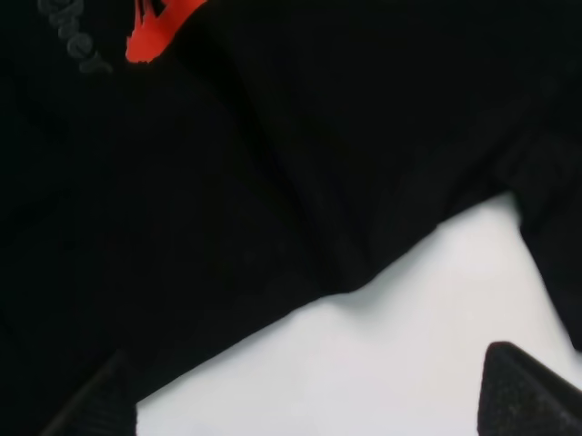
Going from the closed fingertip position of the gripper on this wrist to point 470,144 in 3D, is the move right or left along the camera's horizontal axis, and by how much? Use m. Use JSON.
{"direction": "right", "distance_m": 0.069}

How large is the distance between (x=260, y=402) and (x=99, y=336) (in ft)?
0.252

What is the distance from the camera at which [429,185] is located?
0.226 meters

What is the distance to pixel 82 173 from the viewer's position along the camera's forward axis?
221 mm

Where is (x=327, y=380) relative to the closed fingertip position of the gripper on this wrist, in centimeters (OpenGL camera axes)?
(1.3, -4.3, -13.0)

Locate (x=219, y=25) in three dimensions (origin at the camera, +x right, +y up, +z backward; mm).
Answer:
(-27, 72, -207)

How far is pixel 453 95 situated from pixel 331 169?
0.055 metres

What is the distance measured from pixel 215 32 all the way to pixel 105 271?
10.6 cm

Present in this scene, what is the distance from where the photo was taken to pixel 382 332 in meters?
0.245

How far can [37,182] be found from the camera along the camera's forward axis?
0.221 meters

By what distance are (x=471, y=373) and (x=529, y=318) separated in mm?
36

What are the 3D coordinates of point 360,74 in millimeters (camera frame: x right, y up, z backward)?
(26, 56, -215)

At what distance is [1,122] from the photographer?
0.215m

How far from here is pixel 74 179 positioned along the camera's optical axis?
0.222 m

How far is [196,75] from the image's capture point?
0.214 metres

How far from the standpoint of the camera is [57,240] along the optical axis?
0.227 metres

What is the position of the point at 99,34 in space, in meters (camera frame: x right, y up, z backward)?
(-0.073, 0.070, -0.211)

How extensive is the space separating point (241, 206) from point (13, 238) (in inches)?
3.66

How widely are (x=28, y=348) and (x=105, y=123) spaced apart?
10.1 cm

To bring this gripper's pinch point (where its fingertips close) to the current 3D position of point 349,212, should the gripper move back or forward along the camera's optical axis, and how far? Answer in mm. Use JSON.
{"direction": "forward", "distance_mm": 106}

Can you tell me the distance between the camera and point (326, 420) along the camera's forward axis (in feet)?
0.839

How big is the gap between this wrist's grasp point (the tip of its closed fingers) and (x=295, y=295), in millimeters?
115
